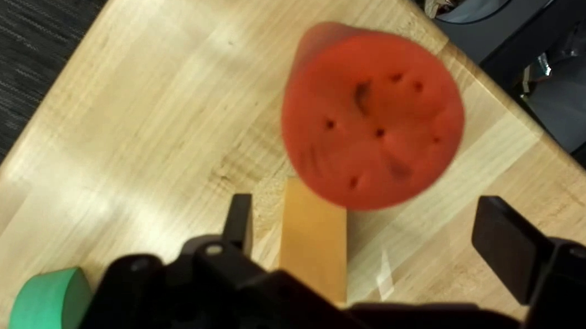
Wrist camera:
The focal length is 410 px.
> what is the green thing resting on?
the green thing is on a light wooden tabletop.
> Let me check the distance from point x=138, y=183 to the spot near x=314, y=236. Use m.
0.115 m
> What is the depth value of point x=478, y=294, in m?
0.274 m
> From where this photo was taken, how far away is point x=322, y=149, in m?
0.084 m
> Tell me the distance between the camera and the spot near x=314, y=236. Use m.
0.230 m
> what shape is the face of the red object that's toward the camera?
roughly round
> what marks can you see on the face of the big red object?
it has several small dark holes and a few dents in it.
